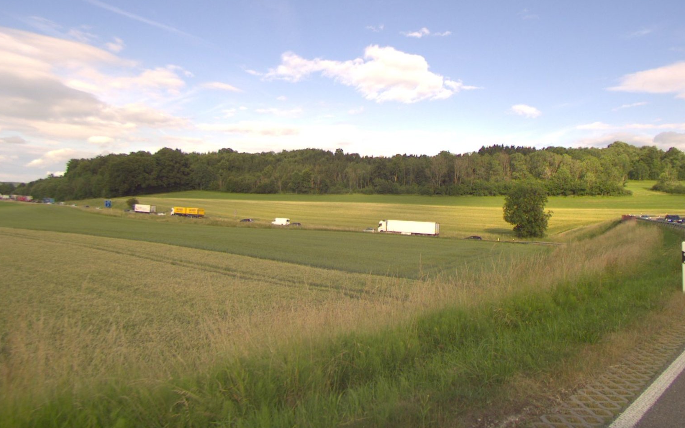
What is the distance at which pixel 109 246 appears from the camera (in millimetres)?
51441

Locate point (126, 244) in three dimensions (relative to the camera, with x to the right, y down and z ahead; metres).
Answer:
(-25.93, 3.50, 53.28)

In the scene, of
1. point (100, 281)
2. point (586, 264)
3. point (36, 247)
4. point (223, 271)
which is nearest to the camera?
point (586, 264)

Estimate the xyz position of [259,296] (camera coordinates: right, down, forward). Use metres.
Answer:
(-5.24, 4.99, 28.13)

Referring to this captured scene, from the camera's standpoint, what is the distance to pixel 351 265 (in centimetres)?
4505

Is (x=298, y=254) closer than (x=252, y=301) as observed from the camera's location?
No

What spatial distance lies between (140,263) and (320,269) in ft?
52.8

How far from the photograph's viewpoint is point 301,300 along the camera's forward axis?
89.7ft

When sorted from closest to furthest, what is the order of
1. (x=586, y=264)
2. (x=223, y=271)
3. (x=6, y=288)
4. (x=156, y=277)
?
(x=586, y=264) < (x=6, y=288) < (x=156, y=277) < (x=223, y=271)

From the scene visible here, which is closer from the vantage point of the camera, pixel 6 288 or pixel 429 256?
pixel 6 288

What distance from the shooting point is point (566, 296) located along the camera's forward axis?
8.31 meters

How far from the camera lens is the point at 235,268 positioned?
39.9m

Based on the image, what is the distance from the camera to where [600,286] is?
9.90m

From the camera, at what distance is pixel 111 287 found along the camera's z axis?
28.8 metres

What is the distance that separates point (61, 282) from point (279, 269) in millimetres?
17115

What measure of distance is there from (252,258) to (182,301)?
20822mm

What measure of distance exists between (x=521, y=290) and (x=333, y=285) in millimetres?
26746

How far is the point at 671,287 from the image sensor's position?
9362 millimetres

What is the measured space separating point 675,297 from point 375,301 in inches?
850

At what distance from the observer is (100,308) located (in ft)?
72.9

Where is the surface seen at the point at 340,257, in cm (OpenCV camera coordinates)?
(-27, 469, 5015)

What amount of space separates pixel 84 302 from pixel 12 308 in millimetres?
3264

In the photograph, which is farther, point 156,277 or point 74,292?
point 156,277
